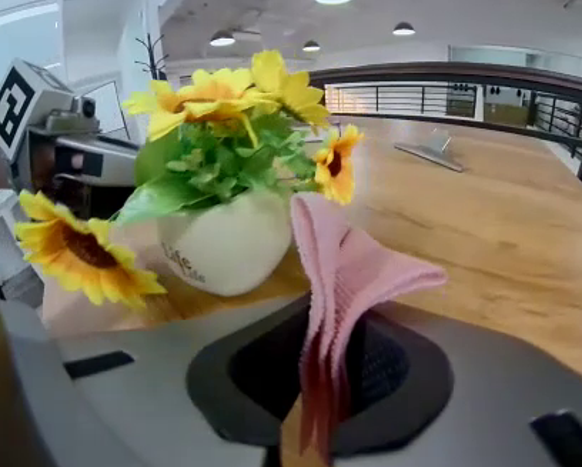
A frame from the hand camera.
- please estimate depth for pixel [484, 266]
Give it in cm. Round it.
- Around 15 cm.
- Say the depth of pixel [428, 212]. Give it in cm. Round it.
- 22 cm or so.
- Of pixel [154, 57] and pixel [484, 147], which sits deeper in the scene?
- It's pixel [154, 57].
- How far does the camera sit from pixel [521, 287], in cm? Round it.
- About 12 cm.
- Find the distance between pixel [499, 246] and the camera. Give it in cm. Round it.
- That's 16 cm.
